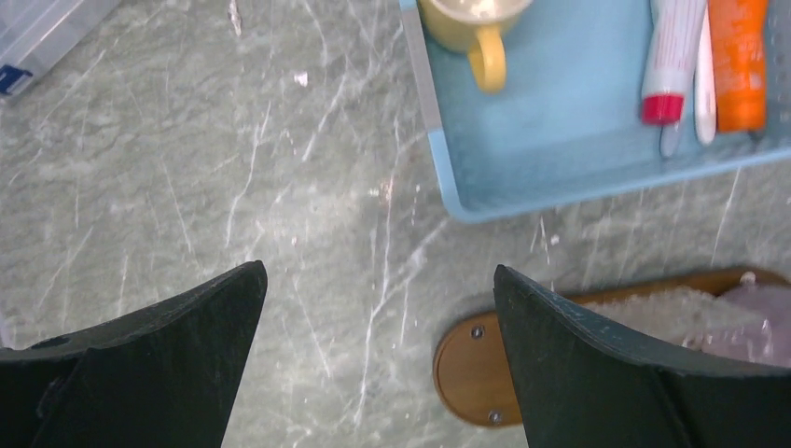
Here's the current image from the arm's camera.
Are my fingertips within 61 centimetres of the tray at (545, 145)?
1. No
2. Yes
2

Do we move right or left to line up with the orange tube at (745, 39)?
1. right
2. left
1

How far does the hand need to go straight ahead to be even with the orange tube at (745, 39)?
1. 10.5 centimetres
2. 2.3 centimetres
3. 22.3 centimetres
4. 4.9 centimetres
3

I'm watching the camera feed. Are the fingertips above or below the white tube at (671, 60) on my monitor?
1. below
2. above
1

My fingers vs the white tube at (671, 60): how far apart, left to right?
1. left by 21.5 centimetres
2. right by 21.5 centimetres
2

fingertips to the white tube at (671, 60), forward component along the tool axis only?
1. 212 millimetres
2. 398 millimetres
1

